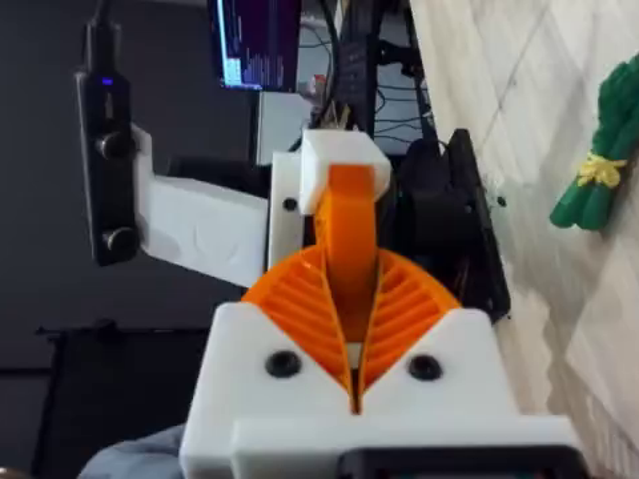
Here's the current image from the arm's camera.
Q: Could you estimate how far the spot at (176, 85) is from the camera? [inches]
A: Approximately 92.7 inches.
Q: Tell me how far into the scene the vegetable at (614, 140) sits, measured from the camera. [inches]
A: Approximately 10.2 inches.
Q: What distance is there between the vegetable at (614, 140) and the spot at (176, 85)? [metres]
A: Approximately 2.362 metres.
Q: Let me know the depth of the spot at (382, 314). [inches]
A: Approximately 6.4 inches.
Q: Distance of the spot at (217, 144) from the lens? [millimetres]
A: Approximately 2309 millimetres.
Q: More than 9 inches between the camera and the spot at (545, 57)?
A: Yes.
